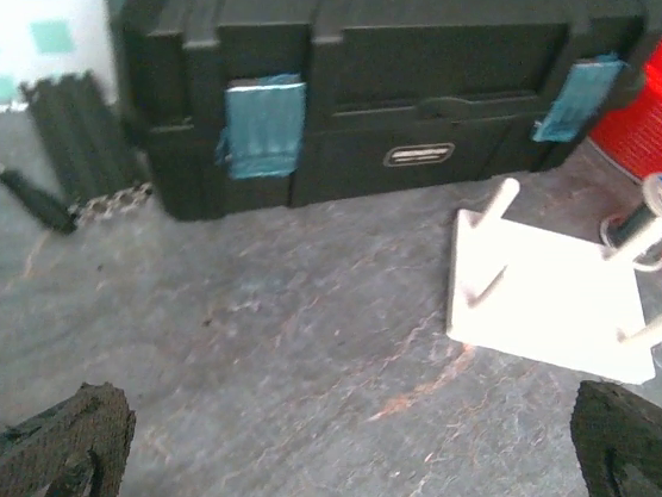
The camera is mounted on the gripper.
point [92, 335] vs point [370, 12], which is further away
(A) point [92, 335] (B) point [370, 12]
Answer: A
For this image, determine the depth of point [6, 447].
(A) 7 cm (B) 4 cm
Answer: A
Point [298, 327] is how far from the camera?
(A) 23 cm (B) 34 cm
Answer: B
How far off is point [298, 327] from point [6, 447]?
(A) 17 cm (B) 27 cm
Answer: B
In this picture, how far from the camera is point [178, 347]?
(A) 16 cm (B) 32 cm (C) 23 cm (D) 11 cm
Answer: B
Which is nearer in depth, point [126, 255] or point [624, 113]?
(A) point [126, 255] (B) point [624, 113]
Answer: A
